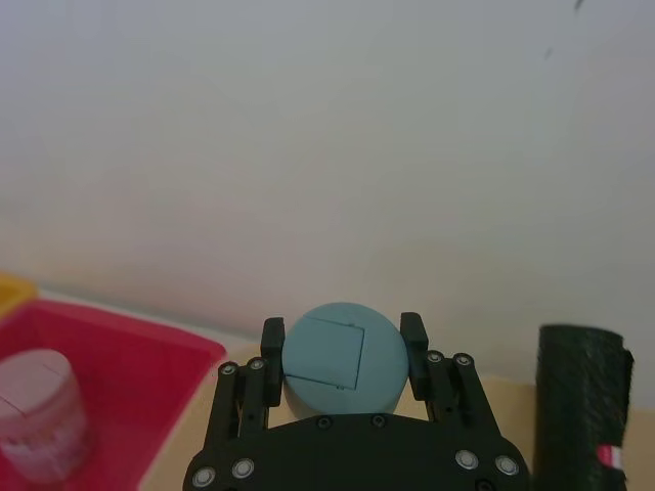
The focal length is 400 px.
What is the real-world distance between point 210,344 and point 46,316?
137 millimetres

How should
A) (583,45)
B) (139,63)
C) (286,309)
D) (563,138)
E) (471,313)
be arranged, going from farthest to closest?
(286,309), (471,313), (139,63), (563,138), (583,45)

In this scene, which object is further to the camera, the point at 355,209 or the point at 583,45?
the point at 355,209

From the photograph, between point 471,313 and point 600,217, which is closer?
point 600,217

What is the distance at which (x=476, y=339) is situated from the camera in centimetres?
34.0

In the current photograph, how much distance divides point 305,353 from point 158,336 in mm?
189

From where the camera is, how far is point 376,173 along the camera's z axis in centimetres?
28.7

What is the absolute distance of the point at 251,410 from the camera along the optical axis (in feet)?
0.433

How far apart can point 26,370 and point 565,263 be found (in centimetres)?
36.4

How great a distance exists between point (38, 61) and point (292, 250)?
0.240 metres

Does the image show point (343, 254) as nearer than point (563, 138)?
No

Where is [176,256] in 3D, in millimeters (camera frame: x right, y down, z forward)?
(-143, 10, 375)

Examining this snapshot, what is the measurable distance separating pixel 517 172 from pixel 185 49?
0.236 m

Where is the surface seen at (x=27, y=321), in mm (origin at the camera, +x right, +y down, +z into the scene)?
(-236, 60, 312)

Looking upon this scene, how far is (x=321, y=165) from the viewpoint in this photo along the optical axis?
29.4 cm

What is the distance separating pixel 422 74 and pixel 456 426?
0.661 ft

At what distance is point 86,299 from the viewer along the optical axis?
44.0 centimetres

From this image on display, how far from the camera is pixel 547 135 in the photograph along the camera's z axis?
0.245m

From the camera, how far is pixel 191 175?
325 mm

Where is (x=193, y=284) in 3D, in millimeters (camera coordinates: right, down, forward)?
(-131, 38, 389)

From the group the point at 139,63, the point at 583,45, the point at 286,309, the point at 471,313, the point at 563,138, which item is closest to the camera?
the point at 583,45

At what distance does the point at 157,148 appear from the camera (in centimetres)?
32.0

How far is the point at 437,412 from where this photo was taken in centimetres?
13.3
